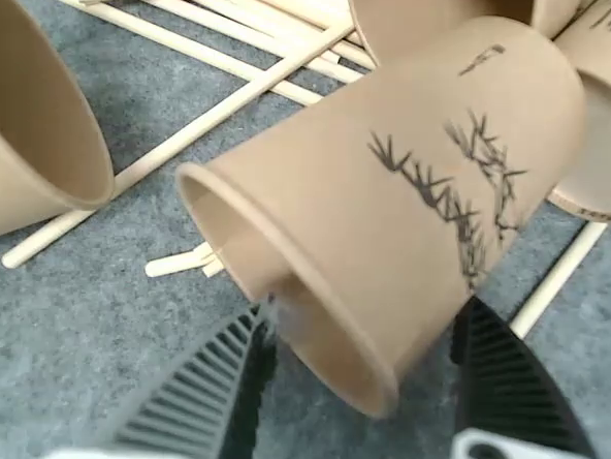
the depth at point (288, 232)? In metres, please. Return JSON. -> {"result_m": 0.080}
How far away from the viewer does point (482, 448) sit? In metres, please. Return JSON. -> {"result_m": 0.074}
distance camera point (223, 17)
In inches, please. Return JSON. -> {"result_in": 7.4}
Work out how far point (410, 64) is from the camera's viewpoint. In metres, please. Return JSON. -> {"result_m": 0.111}
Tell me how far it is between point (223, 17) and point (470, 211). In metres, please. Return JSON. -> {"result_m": 0.138}
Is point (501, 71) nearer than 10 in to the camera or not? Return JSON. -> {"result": true}
